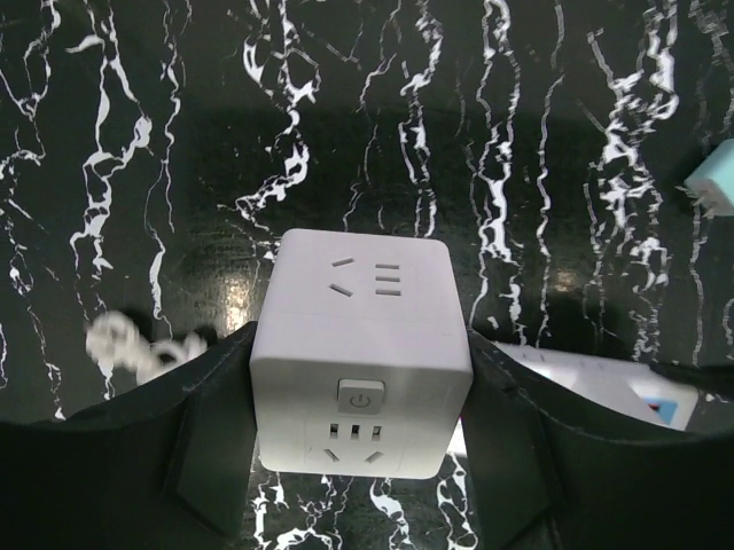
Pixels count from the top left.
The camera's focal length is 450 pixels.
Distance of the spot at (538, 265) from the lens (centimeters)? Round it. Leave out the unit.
35

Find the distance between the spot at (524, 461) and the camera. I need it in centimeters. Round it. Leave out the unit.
8

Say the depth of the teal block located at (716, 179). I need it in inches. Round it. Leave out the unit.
13

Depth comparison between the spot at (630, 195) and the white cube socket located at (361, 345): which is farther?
spot at (630, 195)

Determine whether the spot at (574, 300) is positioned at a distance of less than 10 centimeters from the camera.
No

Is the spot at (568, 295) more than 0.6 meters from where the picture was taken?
No

